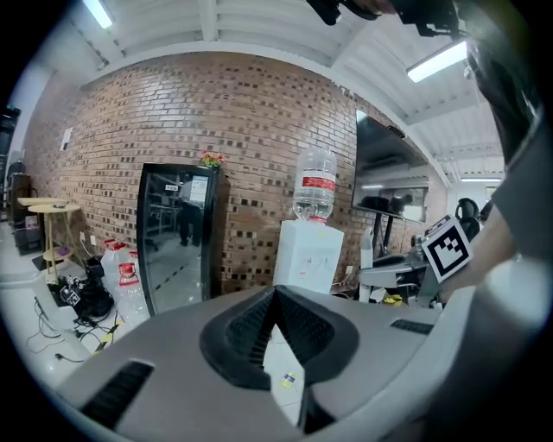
[request] What's the depth to point (327, 181)? Roughly is fine.
[reply] Approximately 702 mm
[request] Depth of point (174, 147) from the viewer? Roughly is fine.
[reply] Approximately 789 mm
[request] Estimate how far from the lens point (383, 135) is. Roughly is fine.
[reply] Approximately 764 mm
[request] how far away is point (290, 120) from the camera in this shot
Roughly is fine.
[reply] Approximately 980 mm
[request] Depth of point (396, 236) from the viewer? Roughly is fine.
[reply] Approximately 1531 mm
[request] Give me the depth of point (200, 120). Roughly is fine.
[reply] Approximately 808 mm
